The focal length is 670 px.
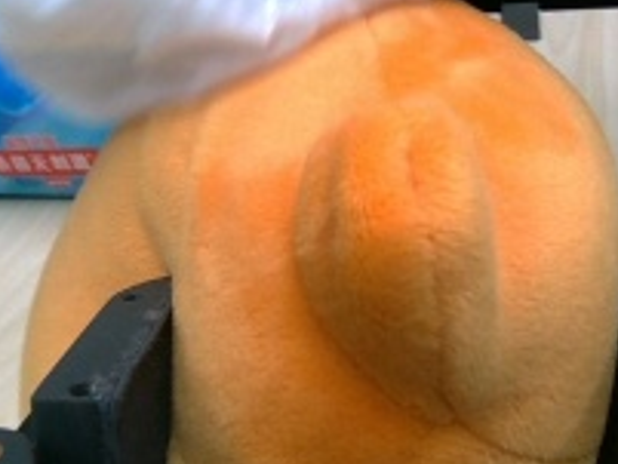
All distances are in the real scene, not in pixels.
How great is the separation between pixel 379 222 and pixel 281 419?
0.025 metres

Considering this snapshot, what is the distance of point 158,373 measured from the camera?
0.256 ft

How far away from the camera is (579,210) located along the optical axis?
7.5 centimetres

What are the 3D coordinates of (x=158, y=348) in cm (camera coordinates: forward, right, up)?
(7.8, -1.8, -1.4)

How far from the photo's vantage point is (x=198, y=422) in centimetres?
7.7

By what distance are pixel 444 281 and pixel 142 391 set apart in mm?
35

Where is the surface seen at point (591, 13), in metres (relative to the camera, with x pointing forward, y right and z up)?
(0.375, 0.157, 0.121)

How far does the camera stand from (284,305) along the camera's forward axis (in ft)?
0.247

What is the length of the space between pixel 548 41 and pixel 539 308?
32.1 centimetres

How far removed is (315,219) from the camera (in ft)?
0.241

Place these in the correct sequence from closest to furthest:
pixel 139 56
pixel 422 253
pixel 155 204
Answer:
pixel 422 253 < pixel 155 204 < pixel 139 56

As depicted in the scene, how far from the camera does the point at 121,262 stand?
9.5cm

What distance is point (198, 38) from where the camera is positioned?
108 millimetres

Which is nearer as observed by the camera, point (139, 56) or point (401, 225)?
point (401, 225)

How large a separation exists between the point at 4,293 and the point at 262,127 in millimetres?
217

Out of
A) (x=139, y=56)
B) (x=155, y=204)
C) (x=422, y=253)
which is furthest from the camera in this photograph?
(x=139, y=56)

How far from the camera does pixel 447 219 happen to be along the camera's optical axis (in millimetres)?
67

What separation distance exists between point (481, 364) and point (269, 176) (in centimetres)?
3.2

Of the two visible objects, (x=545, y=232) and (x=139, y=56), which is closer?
(x=545, y=232)

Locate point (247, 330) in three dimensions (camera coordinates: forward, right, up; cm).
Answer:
(7.6, -0.7, -1.1)

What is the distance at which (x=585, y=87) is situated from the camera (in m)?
0.315
